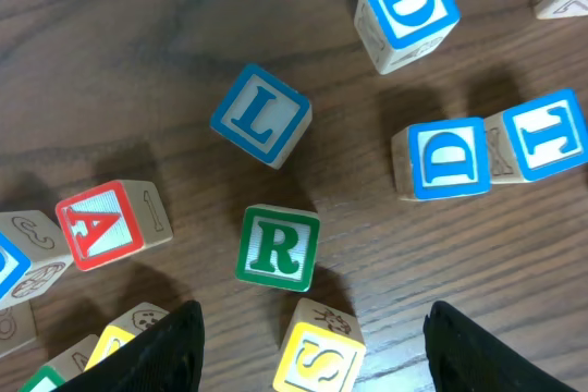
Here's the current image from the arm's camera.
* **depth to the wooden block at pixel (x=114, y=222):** 139 millimeters.
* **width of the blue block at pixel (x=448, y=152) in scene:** 30 millimeters.
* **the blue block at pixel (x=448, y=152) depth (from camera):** 138 millimeters.
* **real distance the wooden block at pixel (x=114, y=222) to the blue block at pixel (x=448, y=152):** 134 millimeters.
